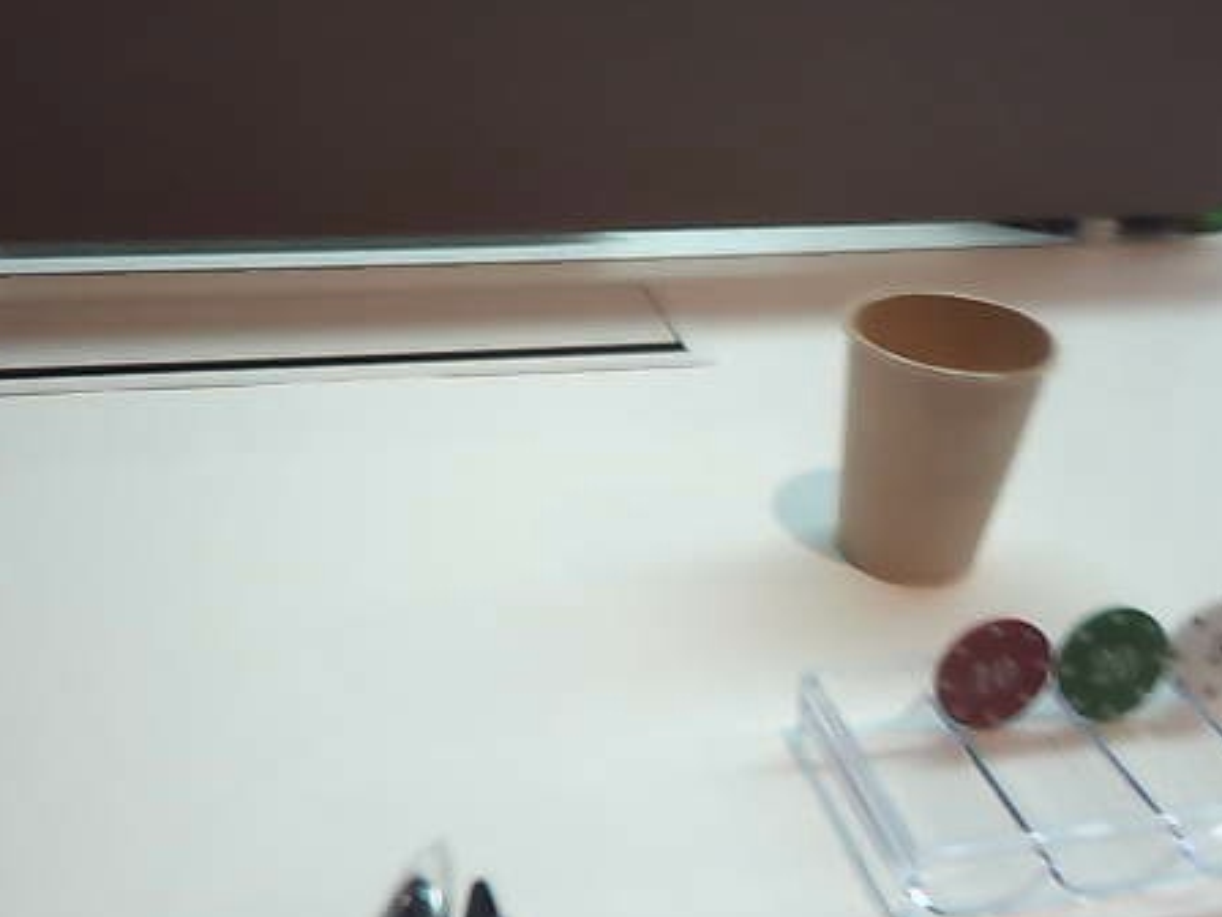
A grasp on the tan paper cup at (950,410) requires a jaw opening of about 57 mm.
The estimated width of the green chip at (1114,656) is 36 mm.
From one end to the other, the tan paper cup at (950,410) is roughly 108 mm.
